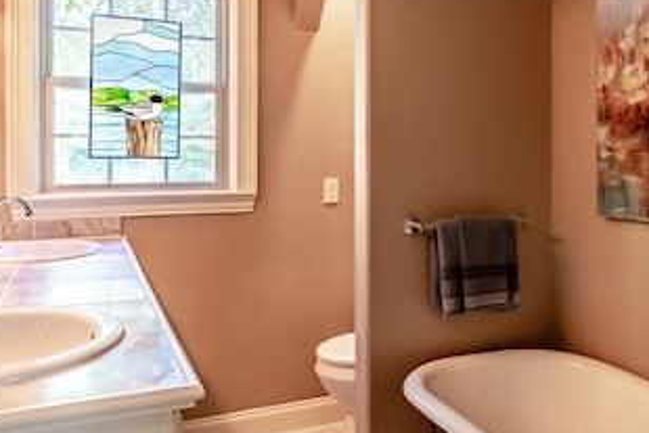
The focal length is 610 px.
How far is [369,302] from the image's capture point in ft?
7.04

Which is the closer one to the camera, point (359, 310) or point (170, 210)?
point (359, 310)

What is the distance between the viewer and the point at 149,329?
1358 mm

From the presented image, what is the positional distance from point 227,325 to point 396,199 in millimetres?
1139

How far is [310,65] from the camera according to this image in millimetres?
2908

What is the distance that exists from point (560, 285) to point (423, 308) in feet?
1.99

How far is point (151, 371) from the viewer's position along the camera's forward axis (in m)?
1.11

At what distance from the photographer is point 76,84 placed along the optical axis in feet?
8.80

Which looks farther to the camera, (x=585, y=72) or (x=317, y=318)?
(x=317, y=318)

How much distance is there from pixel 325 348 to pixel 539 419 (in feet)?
2.93

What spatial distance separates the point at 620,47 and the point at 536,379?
1209 mm

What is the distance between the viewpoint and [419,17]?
6.98 ft

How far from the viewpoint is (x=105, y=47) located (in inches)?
106

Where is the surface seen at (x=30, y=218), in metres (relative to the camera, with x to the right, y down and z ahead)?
(-1.17, 0.00, 2.62)

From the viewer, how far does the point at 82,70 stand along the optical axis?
2.69m

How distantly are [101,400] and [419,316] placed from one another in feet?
4.61

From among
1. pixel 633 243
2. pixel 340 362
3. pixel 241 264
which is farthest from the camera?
pixel 241 264

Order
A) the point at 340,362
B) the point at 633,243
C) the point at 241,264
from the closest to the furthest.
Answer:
the point at 633,243
the point at 340,362
the point at 241,264

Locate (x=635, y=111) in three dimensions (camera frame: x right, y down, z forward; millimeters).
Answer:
(1052, -353, 1957)

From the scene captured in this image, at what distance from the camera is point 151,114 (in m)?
2.76

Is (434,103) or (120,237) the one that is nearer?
(434,103)

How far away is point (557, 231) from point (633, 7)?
891 mm

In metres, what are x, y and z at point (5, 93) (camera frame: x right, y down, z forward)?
(-1.24, -0.49, 2.54)
